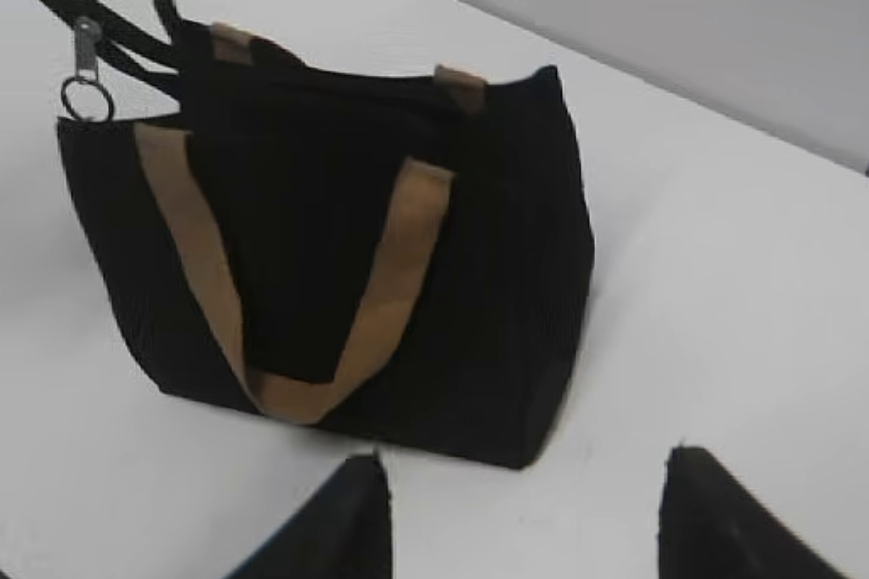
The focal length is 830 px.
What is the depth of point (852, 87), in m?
0.600
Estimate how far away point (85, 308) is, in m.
0.566
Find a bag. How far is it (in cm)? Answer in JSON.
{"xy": [331, 227], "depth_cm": 40.5}
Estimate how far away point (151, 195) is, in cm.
40.9
